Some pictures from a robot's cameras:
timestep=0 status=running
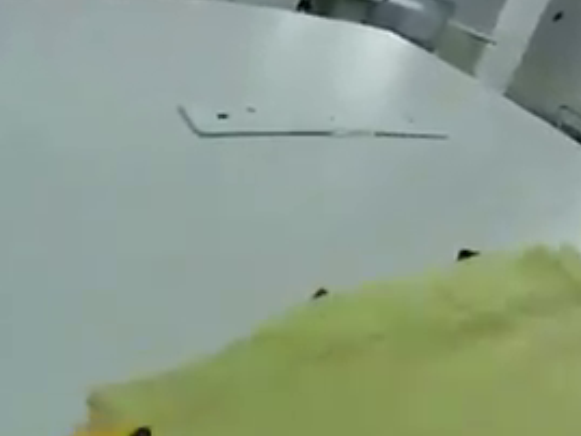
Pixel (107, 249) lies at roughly 9 inches from the camera.
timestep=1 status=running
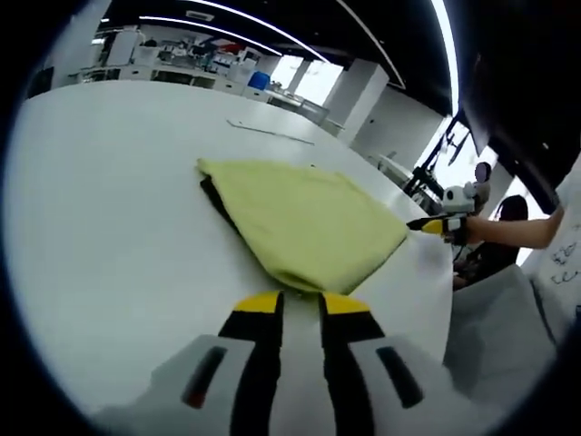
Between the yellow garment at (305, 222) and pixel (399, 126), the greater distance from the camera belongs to pixel (399, 126).
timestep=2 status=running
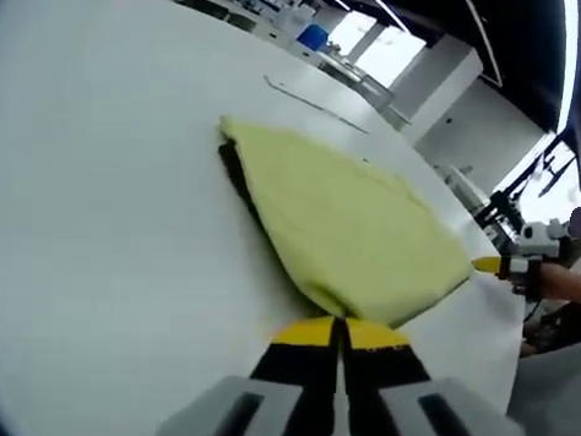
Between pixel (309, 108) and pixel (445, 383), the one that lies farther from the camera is pixel (309, 108).
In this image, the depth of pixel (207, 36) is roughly 17 inches.
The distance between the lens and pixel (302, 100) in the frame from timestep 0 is 18 inches.
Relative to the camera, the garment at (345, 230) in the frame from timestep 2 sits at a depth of 8 inches.
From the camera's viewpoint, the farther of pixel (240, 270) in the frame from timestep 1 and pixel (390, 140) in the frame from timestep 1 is pixel (390, 140) in the frame from timestep 1.
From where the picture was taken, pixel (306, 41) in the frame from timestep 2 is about 88 inches away.
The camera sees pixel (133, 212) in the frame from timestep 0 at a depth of 10 inches.
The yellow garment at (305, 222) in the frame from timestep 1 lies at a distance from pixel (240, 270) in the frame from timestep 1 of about 4 inches.
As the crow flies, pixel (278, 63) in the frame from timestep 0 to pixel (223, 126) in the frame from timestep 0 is 9 inches.
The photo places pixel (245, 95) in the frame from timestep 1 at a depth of 79 inches.
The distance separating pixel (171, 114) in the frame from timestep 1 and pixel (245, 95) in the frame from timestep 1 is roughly 86 inches.
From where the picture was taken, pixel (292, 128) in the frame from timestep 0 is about 15 inches away.
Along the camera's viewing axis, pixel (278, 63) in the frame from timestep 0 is 22 inches out.
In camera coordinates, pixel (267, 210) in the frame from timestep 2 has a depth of 6 inches.
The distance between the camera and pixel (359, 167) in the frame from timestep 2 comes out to 13 inches.
